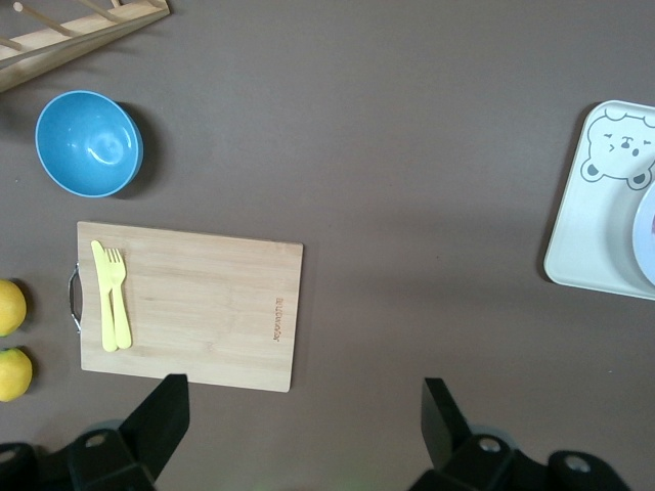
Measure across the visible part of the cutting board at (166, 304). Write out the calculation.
Real size ≈ 32.3 cm
Edge pixels: (83, 296), (296, 318)
Size in the image = √((296 − 83)² + (318 − 296)²) = 214 px
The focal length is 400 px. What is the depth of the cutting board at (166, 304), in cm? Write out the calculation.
Distance from the camera = focal length × real size / size in the image = 400 × 32.3 / 214 = 60.4 cm
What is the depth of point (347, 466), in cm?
66.4
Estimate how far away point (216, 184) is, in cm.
57.2
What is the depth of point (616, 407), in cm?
63.7
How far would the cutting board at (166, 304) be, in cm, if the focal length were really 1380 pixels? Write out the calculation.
Distance from the camera = focal length × real size / size in the image = 1380 × 32.3 / 214 = 208.3 cm
